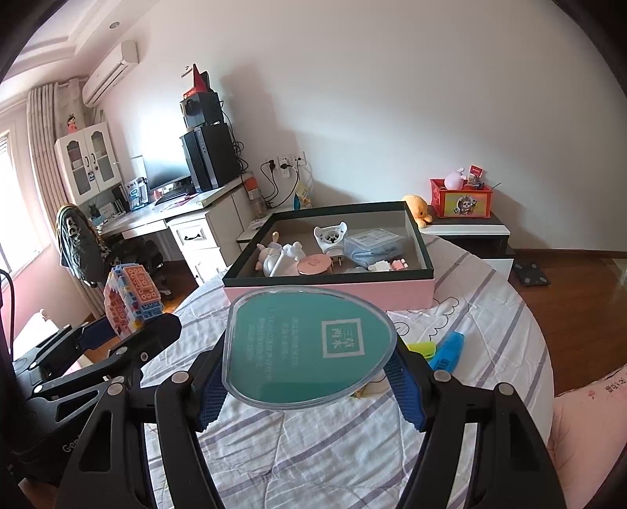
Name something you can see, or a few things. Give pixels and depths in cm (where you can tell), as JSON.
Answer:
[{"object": "teal insert", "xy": [309, 346], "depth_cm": 8.9}, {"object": "striped bedsheet", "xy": [321, 438], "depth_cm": 17.6}, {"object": "yellow highlighter", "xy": [421, 348]}, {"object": "blue marker-like bar", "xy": [447, 352], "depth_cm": 20.4}]

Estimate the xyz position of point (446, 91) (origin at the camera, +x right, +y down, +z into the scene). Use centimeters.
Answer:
(76.0, -97.6, 89.3)

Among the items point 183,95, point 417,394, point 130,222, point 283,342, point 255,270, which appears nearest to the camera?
point 417,394

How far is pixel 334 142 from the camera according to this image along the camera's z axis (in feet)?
4.090

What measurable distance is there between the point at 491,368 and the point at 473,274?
0.533 ft

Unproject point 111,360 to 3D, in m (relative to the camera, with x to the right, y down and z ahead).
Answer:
(-0.095, 0.044, 0.081)

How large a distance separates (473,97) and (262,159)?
1.362m

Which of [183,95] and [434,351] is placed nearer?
[434,351]

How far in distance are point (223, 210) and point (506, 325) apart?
4.139ft

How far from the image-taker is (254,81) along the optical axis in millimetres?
1107

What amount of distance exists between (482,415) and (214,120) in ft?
5.001

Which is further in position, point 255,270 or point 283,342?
point 255,270

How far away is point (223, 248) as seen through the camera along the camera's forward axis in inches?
47.52

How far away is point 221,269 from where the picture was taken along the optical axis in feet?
4.150

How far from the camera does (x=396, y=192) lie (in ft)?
4.324

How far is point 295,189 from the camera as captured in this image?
1.432 metres

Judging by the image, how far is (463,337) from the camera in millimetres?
215

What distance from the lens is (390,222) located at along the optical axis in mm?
462
